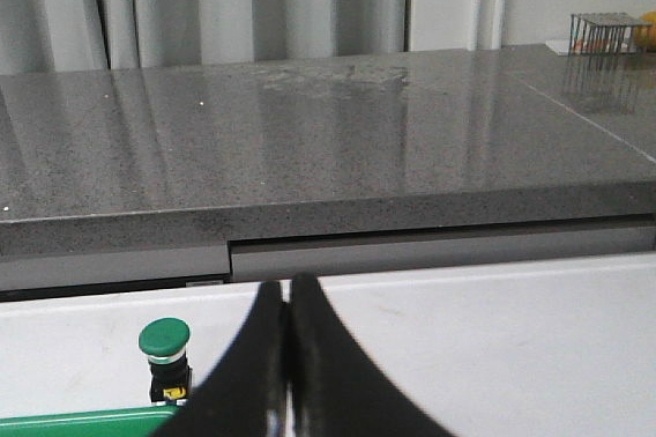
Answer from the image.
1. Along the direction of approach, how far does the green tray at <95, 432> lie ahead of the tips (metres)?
0.228 m
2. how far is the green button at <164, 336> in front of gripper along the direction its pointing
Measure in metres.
0.257 m
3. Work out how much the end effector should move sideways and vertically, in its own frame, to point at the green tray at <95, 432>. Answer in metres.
left 0.143 m, then down 0.262 m
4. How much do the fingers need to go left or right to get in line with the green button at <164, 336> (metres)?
left 0.093 m
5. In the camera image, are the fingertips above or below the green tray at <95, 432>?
above
